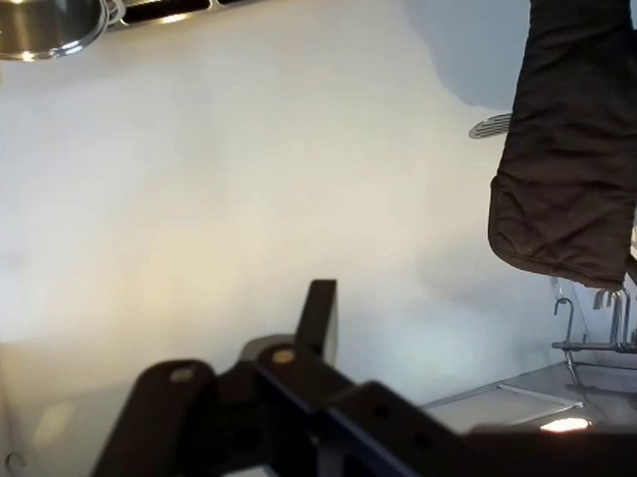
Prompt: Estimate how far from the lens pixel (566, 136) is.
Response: 52.8 centimeters

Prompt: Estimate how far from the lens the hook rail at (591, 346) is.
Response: 70.7 centimeters

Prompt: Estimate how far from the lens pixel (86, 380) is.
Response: 93.0 centimeters

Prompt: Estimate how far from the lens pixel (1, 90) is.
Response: 95.3 centimeters

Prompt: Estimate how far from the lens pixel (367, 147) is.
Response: 91.7 centimeters

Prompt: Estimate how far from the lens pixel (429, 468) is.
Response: 7.7 centimeters

